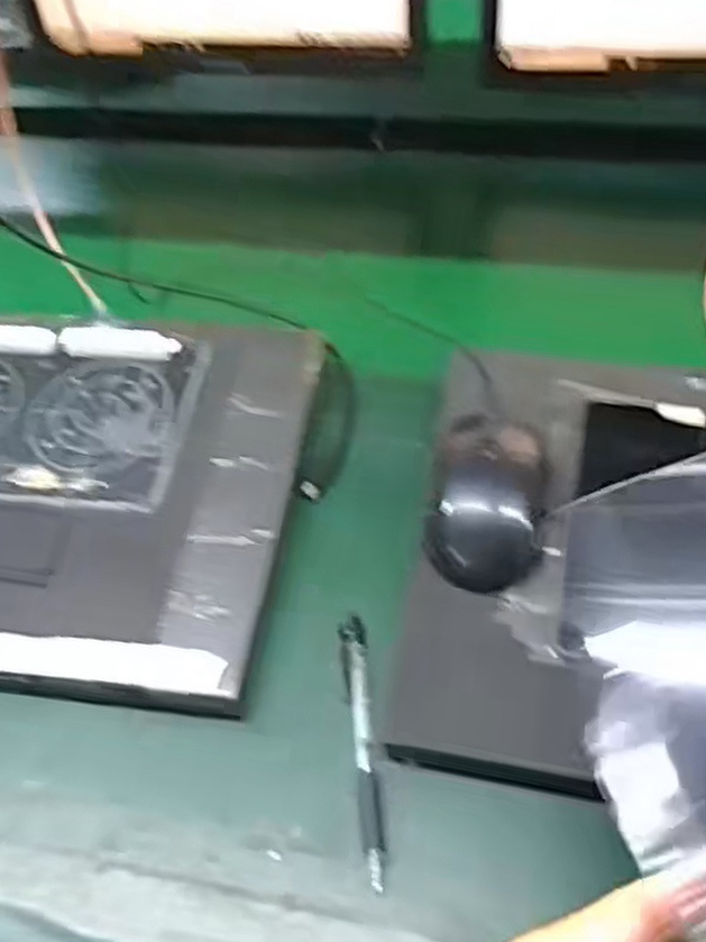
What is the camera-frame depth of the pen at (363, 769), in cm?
45.4
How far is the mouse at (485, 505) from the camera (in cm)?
49.7
